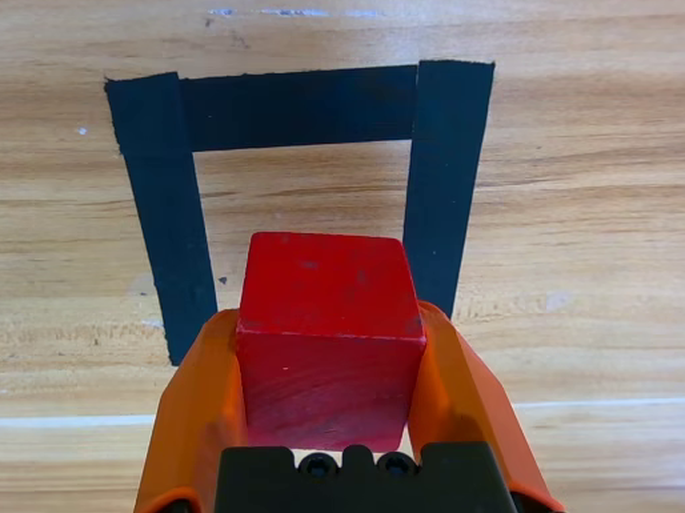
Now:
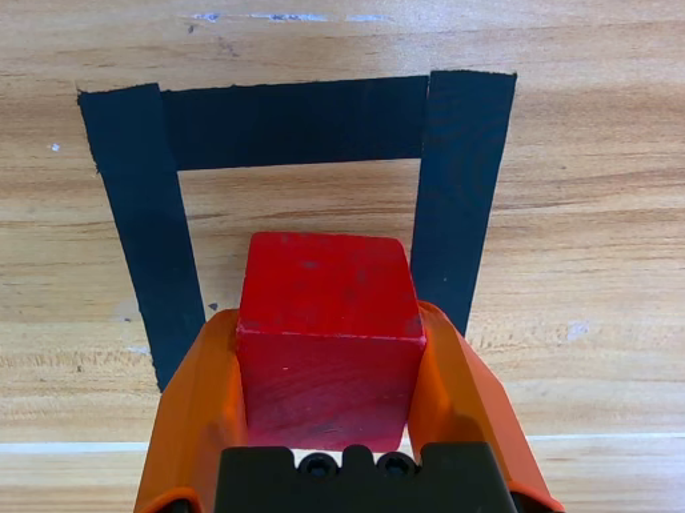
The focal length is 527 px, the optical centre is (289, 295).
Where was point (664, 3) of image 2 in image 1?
[620, 1]
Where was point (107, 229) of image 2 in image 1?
[127, 207]
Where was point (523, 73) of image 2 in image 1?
[500, 63]
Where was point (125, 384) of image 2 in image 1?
[139, 357]
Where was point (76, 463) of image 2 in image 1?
[89, 437]
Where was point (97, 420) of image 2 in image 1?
[111, 393]
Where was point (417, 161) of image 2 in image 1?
[408, 142]
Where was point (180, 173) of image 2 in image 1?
[195, 154]
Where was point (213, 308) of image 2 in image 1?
[223, 282]
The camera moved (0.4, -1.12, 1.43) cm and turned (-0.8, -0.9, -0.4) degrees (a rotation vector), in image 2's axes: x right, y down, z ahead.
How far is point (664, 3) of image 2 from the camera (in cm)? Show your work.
In image 1: (620, 1)
Lens distortion: small
Without the rotation = (620, 1) rotated by (0.8, 0.9, 0.4) degrees = (636, -9)
Parallax in x = 636 - 664 = -28 px
Pixels from centre = 636 - 289 = 347 px
Depth = (focal length · move right - pixels from centre · move ahead) / parallax = (527 · 0.4 - 347 · 1.43) / (-28) = (210.8 - 496.21) / (-28) = -285.41 / (-28) = 10.2 cm
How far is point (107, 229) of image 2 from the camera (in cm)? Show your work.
In image 1: (127, 207)
Lens distortion: small
Without the rotation = (127, 207) rotated by (0.8, 0.9, 0.4) degrees = (136, 199)
Parallax in y = 199 - 229 = -30 px
Pixels from centre = 199 - 295 = -96 px
Depth = (focal length · move down - pixels from centre · move ahead) / parallax = (527 · (-1.12) - (-96) · 1.43) / (-30) = (-590.24 - (-137.28)) / (-30) = -452.96 / (-30) = 15.1 cm
